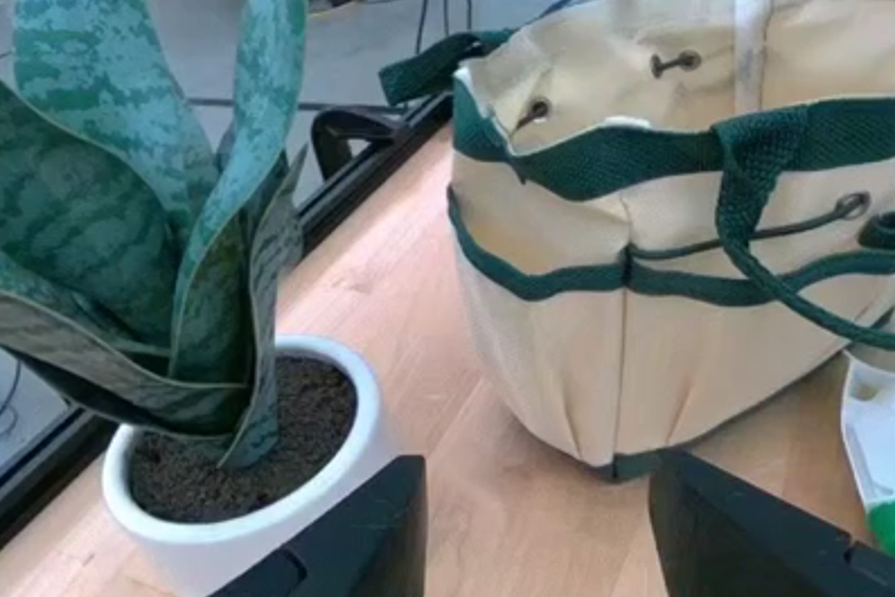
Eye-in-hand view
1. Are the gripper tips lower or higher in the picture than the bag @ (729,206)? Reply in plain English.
The gripper tips are lower in the picture.
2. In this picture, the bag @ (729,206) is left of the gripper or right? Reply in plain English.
Relative to my fingers, the bag @ (729,206) is on my right.
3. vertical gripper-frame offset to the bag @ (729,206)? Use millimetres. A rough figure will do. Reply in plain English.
From the hand camera's perspective, the bag @ (729,206) is offset from the gripper centerline by 25 millimetres up.
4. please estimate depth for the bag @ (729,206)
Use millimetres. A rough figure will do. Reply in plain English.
The image puts the bag @ (729,206) at a depth of 195 millimetres.
